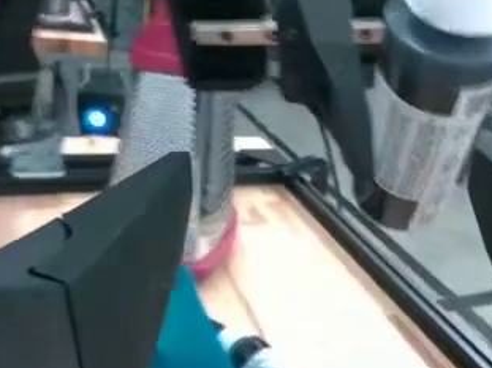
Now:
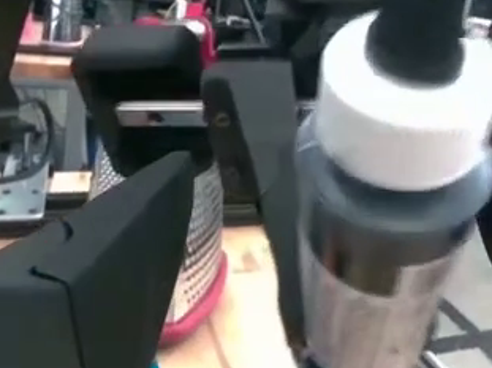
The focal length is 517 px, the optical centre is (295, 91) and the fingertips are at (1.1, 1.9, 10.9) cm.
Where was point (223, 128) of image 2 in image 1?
[289, 41]
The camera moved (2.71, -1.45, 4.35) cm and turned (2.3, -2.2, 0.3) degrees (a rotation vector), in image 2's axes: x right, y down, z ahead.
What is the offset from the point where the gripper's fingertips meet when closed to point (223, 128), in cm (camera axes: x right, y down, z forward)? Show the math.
In image 1: (289, 41)
Lens distortion: small
Corrected for the turn = (289, 41) rotated by (-2.3, 2.2, -0.3) degrees = (309, 62)
Disparity in x = 309 - 223 = 86 px
Pixels from centre = 309 - 295 = 14 px
Depth = (focal length × move right - pixels from centre × move ahead) / disparity = (517 × 2.71 - 14 × 4.35) / 86 = (1401.07 - 60.9) / 86 = 1340.17 / 86 = 15.6 cm
Right of the camera = (x - centre x) × depth / focal length = (223 - 295) × 15.6 / 517 = -2.2 cm
Down from the camera = (y - centre y) × depth / focal length = (128 - 91) × 15.6 / 517 = 1.1 cm
Offset = (right, down, depth) - fingertips = (-2.2, 1.1, 15.6) - (1.1, 1.9, 10.9) = (-3.3, -0.8, 4.7) cm
Between the fingers? no
